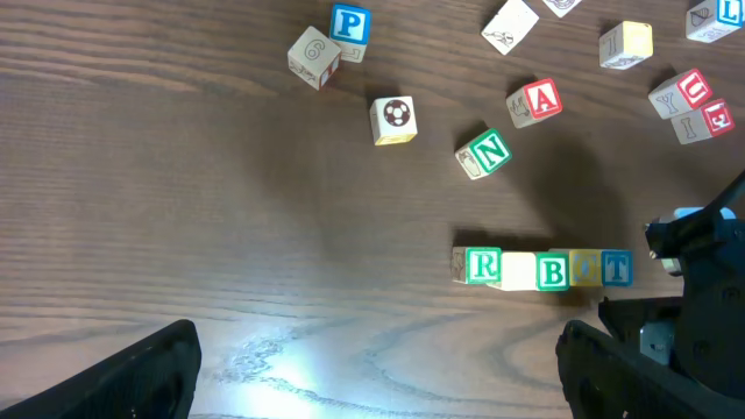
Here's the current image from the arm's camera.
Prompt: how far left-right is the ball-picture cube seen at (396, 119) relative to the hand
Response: Around 0.017 metres to the right.

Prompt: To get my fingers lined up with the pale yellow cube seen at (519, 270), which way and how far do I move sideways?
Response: It's 0.116 metres to the right.

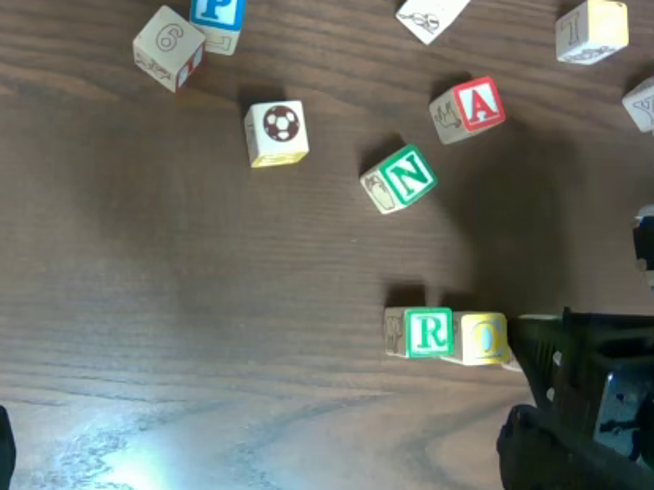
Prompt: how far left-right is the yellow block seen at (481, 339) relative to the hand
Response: Around 0.138 metres to the right.

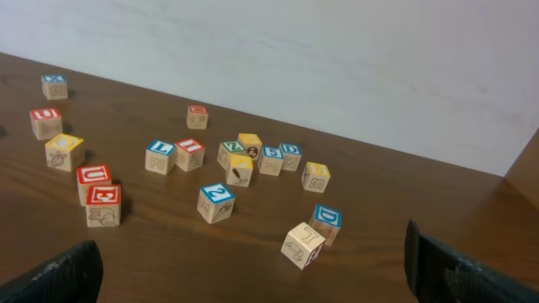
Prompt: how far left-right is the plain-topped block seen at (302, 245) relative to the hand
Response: Around 0.051 metres to the right.

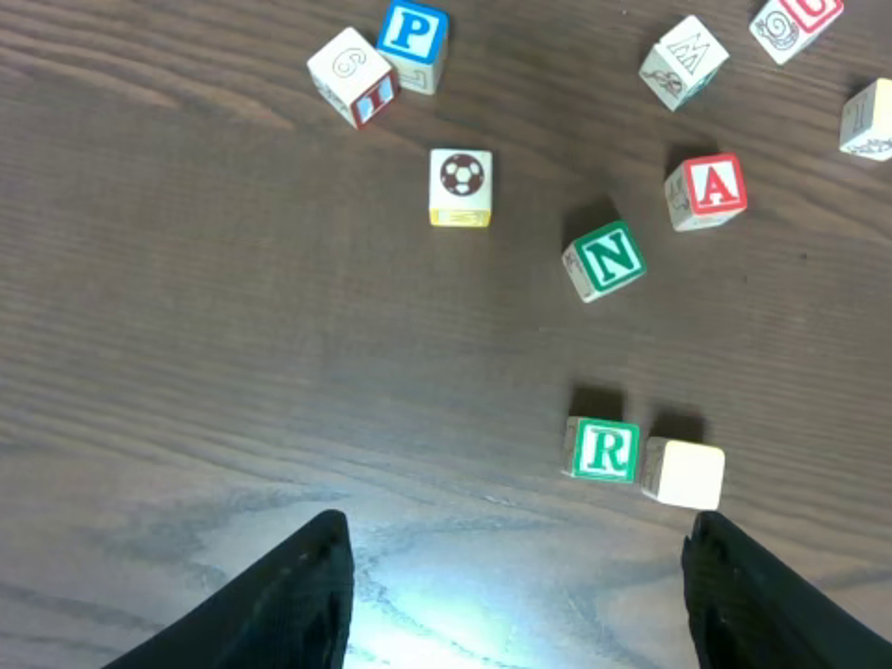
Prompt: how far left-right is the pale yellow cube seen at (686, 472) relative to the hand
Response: Around 0.082 metres to the right.

